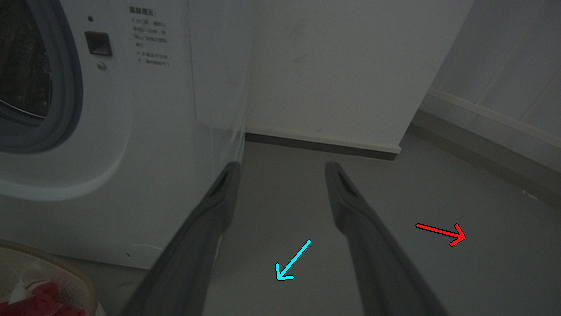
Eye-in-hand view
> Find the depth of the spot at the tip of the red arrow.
68.1 cm
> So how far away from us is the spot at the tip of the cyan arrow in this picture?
51.6 cm
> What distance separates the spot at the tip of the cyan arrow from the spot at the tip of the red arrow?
62.1 cm
